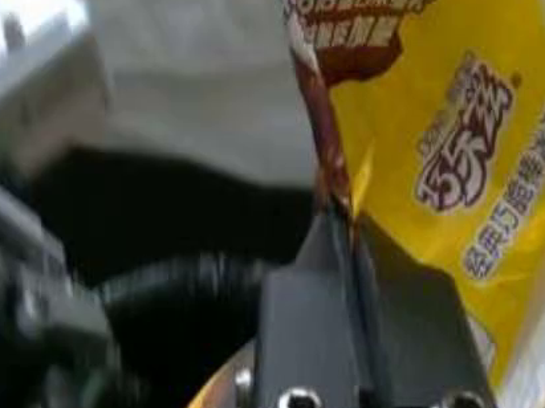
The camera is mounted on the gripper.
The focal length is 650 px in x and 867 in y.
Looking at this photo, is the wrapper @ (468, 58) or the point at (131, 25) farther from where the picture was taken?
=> The point at (131, 25)
